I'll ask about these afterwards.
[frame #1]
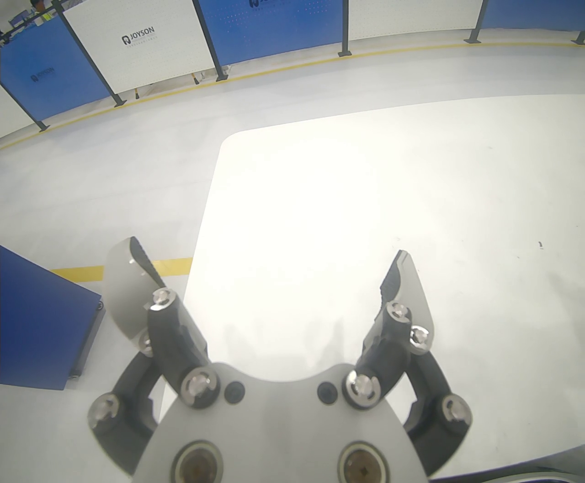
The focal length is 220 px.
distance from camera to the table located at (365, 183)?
approximately 37 cm
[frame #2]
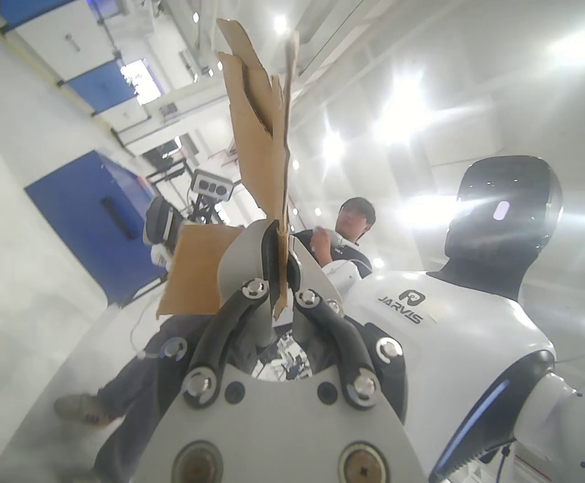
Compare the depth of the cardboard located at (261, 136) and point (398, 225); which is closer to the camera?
the cardboard located at (261, 136)
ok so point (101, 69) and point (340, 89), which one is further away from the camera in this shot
point (340, 89)
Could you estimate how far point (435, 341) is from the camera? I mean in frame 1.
approximately 22 cm
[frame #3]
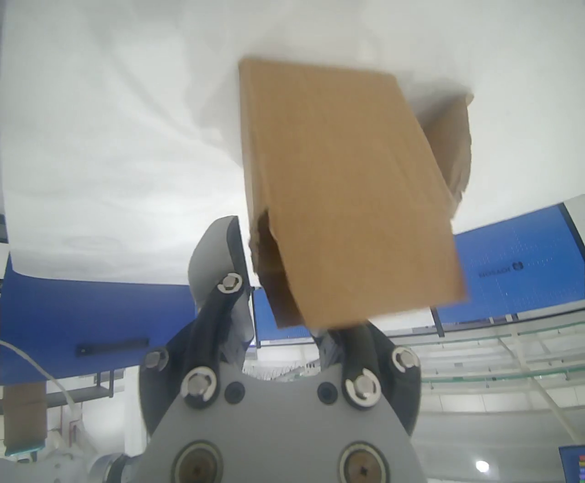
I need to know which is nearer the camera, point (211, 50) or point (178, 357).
point (178, 357)
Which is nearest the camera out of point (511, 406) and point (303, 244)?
point (303, 244)
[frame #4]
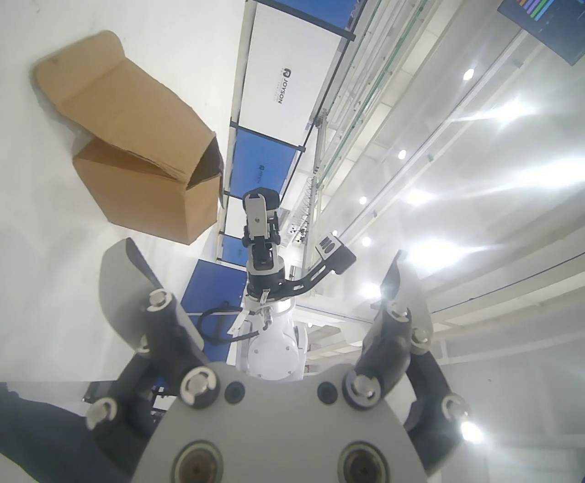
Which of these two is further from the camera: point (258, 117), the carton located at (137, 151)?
point (258, 117)
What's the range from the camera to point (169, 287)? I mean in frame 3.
approximately 56 cm
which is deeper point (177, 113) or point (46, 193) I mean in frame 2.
point (177, 113)
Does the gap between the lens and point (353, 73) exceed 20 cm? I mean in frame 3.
no
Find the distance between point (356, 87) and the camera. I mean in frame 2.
approximately 502 cm
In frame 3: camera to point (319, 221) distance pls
approximately 8 cm
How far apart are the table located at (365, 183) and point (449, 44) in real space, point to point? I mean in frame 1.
approximately 317 cm
